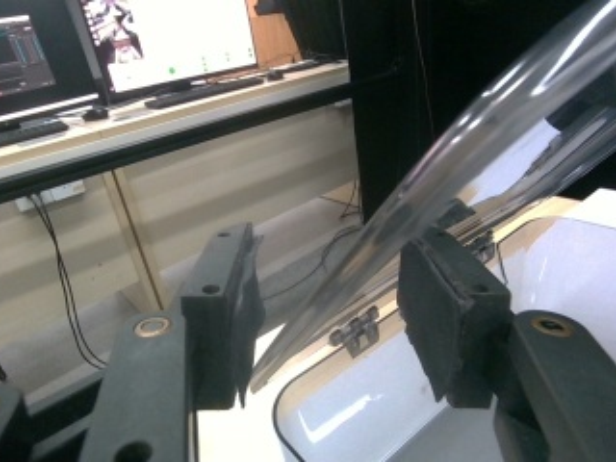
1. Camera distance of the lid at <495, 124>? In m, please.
0.08 meters.
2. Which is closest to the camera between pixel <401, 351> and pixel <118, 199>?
Pixel <401, 351>.
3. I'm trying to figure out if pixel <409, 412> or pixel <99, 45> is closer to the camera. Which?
Pixel <409, 412>.
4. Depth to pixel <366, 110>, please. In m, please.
1.31 meters.
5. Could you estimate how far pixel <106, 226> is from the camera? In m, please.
1.23 meters.
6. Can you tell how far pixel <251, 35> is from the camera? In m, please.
1.65 meters.
